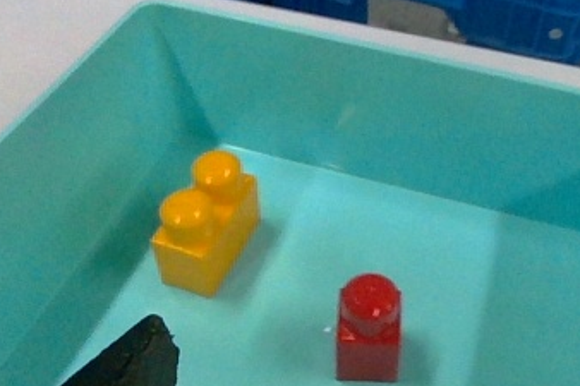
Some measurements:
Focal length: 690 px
how much to move the arm left or right and up or down so it lines up with the red block
Give it in m. Number only. Positive means right and up. [-0.023, -0.154]
What is the distance between the camera and the red block? Give it in m. Number only. 0.316
